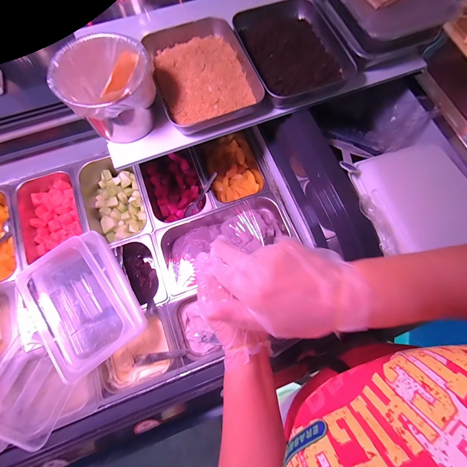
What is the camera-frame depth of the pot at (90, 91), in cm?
44.9
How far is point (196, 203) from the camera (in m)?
0.631
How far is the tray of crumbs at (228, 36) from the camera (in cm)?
50.1
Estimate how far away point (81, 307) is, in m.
0.499
